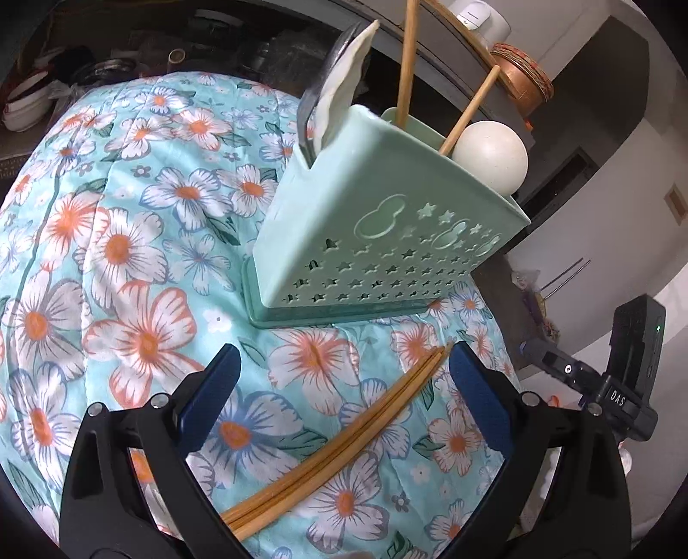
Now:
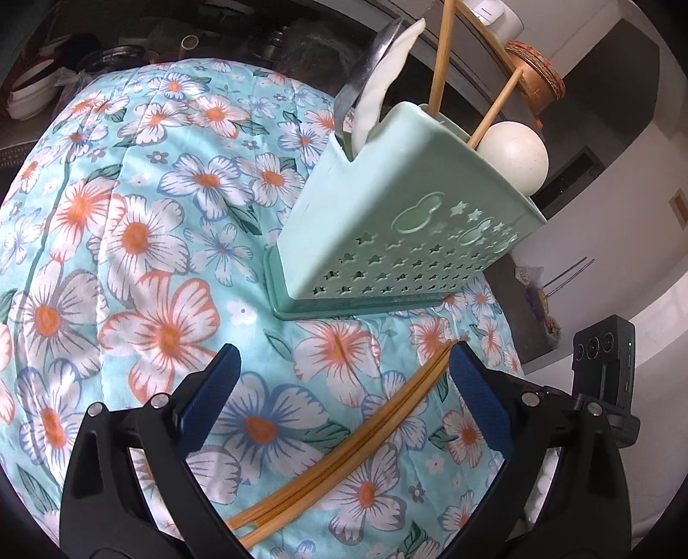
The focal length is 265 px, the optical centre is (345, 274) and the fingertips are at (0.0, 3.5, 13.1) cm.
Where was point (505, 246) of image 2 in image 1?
[487, 248]
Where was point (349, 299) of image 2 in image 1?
[327, 307]
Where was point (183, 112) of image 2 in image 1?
[167, 126]
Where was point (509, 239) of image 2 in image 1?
[490, 241]
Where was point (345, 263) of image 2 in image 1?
[312, 271]
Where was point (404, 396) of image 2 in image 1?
[385, 403]
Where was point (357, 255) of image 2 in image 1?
[324, 262]
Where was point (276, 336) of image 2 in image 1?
[250, 344]
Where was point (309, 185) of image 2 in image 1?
[278, 194]
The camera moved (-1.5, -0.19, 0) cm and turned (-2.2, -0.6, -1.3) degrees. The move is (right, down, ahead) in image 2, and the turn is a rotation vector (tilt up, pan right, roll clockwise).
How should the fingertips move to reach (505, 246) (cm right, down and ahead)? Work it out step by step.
Match in image 1: (487, 248)
Lens distortion: too large to triangulate
Estimated depth ≈ 19.0 cm
Right of the camera ≈ 13.2 cm
Down from the camera ≈ -2.3 cm
Offset = (right, down, depth) − fingertips = (13.2, -2.3, 19.0) − (0.0, 3.5, 13.1) = (13.2, -5.8, 5.9) cm
Between the fingers? no
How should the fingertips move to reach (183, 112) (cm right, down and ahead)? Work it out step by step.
Match in image 1: (167, 126)
Lens distortion: too large to triangulate
Estimated depth ≈ 18.3 cm
Right of the camera ≈ -15.6 cm
Down from the camera ≈ -15.5 cm
Offset = (right, down, depth) − fingertips = (-15.6, -15.5, 18.3) − (0.0, 3.5, 13.1) = (-15.6, -19.0, 5.2) cm
Between the fingers? no
